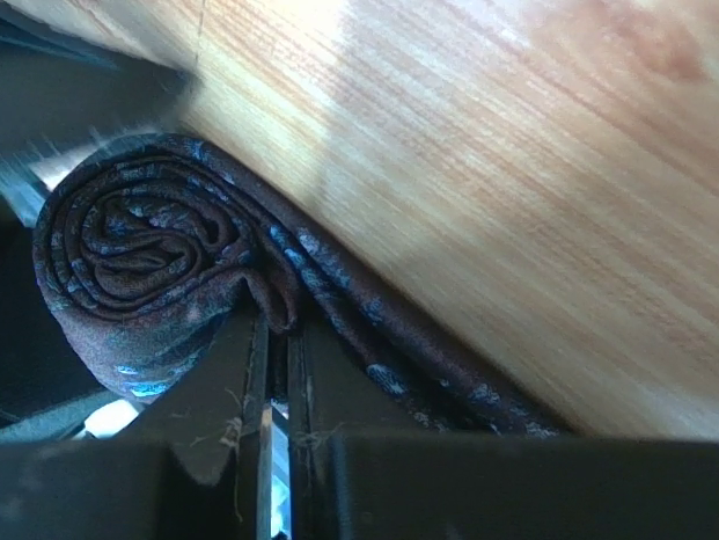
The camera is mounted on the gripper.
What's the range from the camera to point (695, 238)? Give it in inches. 3 in
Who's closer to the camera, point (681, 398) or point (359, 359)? point (681, 398)
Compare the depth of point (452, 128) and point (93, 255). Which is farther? point (93, 255)
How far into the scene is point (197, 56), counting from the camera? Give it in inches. 4 in
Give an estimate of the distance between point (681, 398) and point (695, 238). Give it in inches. 1 in
